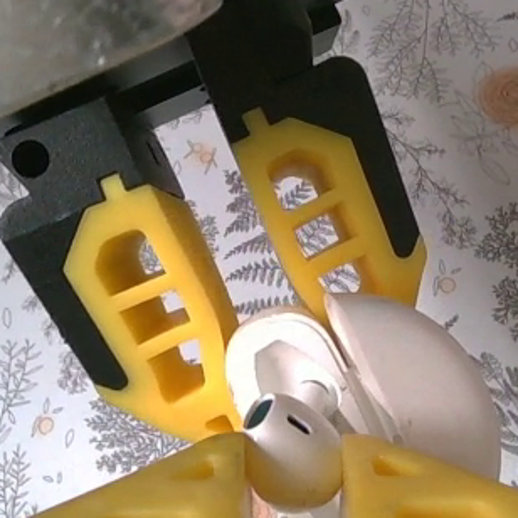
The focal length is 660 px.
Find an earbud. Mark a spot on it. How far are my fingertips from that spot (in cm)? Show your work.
Where the fingertips would meet: at (294, 468), depth ≈ 9.3 cm
Earbud: at (293, 458), depth ≈ 8.7 cm
Ahead = object depth - fingertip depth = 8.7 - 9.3 = -0.6 cm
Right of the fingertips ≈ 0.0 cm
Down from the fingertips ≈ -0.4 cm
Distance = sqrt(ahead^2 + right^2 + down^2) = sqrt((-0.6)^2 + 0.0^2 + (-0.4)^2) = 0.7 cm
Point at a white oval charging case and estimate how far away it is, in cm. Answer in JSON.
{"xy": [387, 377], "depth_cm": 10.0}
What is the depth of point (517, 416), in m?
0.281
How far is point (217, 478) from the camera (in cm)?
7.7
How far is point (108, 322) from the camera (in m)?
0.114
